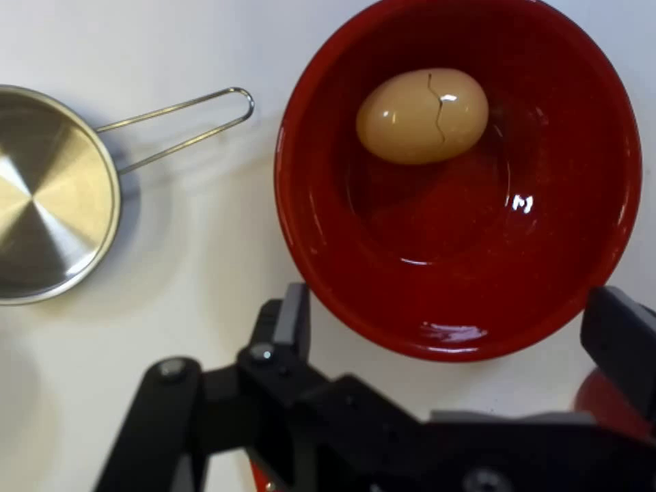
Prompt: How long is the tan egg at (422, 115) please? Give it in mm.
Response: 58 mm

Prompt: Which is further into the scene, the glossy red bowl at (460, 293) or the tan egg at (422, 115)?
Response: The glossy red bowl

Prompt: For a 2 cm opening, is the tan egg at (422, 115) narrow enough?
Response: No

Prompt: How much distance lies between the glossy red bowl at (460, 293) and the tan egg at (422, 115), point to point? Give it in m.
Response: 0.089 m

